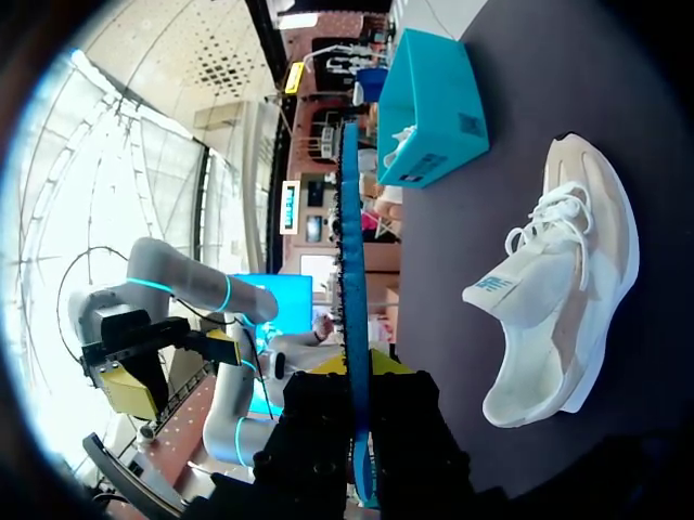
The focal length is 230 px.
[request] For this image, is the point at x=228, y=105 less than 260 centimeters away from the camera? (Y/N)
[reply] N
[request] So is the point at x=365, y=87 further from the camera than 620 centimeters, would you say? (Y/N)
[reply] N
[request] Please estimate how far the point at x=365, y=87 lies from the point at x=490, y=187. [cm] A rough figure will do.
[reply] 335 centimeters
[request] what depth is the point at x=490, y=187 at
[cm] A rough figure will do.
[reply] 33 centimeters
